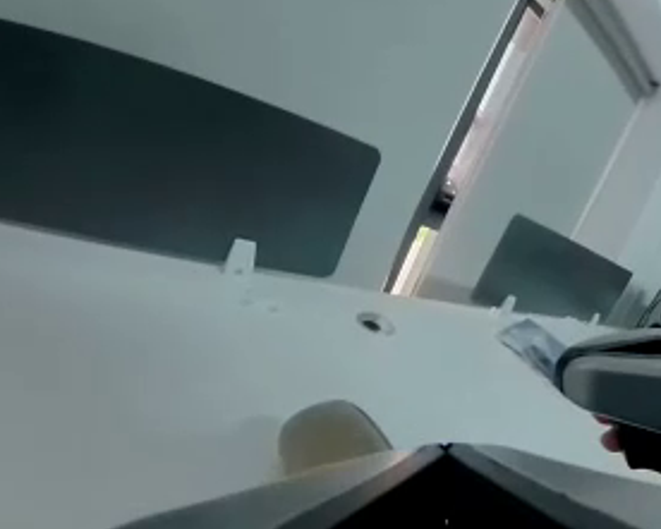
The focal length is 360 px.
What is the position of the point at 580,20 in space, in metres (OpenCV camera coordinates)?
(0.697, -0.770, 0.791)

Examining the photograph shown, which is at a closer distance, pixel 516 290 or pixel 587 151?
pixel 516 290

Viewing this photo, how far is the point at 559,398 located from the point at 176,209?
2.246 feet

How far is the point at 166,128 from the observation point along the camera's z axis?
457mm

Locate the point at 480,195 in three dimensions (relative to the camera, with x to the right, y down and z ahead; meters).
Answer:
(0.429, -0.211, 0.983)

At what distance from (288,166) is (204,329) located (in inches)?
9.81

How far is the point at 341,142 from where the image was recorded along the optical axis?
1.743 feet

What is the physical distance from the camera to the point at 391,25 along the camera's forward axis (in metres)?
0.641

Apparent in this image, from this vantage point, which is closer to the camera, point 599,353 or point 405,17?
point 599,353

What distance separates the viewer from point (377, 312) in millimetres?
622

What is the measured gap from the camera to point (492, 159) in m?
0.935

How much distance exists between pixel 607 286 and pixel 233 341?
45.59 inches

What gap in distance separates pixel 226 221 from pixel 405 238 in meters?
0.497

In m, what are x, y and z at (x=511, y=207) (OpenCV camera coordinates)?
(0.565, -0.192, 1.040)

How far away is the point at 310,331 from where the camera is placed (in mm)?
504

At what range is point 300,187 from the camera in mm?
548

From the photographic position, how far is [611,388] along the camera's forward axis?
12.1 centimetres

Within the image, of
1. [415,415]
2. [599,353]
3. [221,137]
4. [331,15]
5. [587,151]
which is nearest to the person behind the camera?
[599,353]

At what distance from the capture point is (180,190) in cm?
50.1

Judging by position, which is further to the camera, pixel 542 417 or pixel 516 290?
pixel 516 290

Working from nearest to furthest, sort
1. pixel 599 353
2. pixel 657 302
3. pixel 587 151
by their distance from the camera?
pixel 599 353 < pixel 587 151 < pixel 657 302

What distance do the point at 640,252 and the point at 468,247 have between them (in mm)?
870

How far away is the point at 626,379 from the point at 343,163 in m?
0.490
